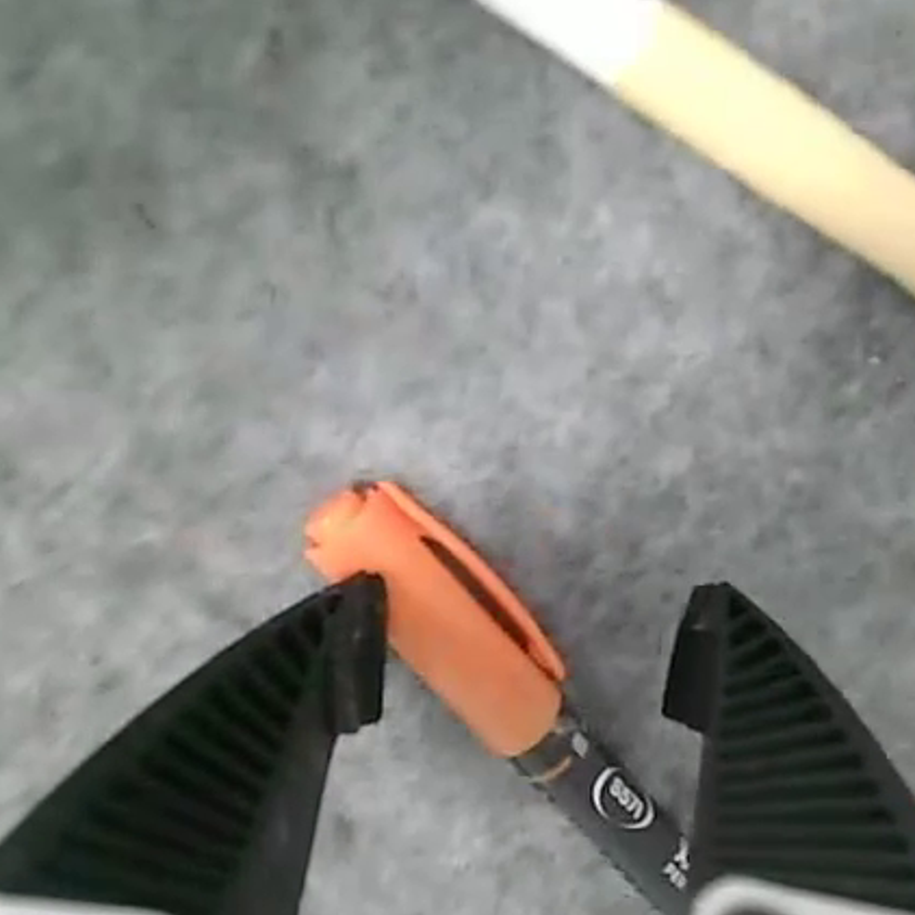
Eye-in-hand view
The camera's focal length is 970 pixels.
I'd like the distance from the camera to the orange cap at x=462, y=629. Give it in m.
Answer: The depth is 0.123 m.
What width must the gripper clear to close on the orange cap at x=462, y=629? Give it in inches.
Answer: About 0.6 in.
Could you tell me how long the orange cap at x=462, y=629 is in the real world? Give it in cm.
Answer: It's about 4.1 cm long.
